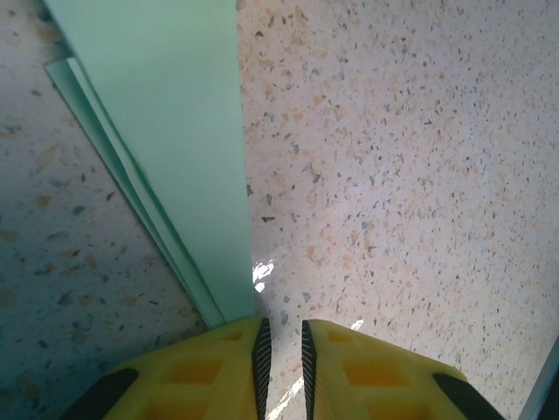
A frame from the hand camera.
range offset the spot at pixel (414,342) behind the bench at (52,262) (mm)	79
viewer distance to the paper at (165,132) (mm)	74
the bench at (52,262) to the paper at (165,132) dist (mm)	34
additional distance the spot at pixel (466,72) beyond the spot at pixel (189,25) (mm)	79
